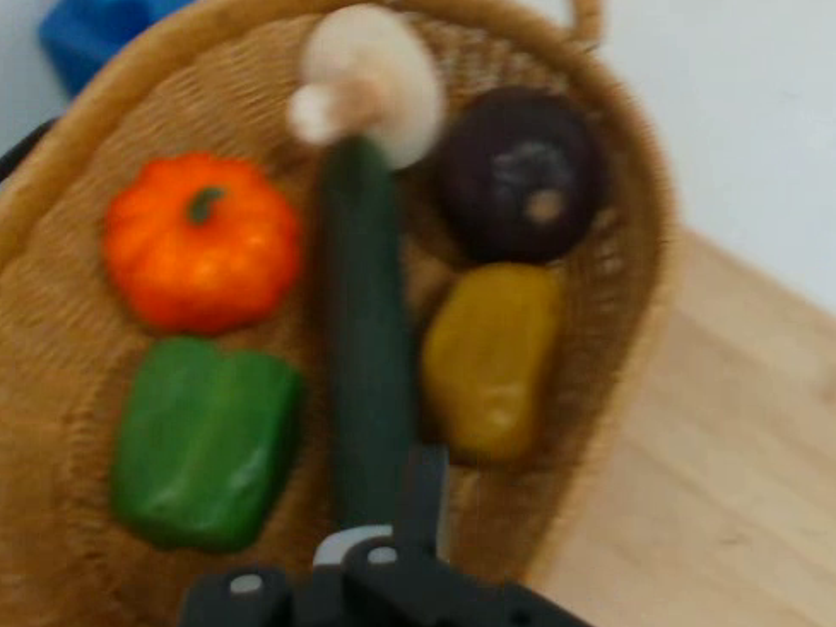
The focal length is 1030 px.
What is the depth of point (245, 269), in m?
0.448
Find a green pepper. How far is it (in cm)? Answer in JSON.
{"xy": [209, 427], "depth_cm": 39.3}
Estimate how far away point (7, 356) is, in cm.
44.2
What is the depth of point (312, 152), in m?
0.530
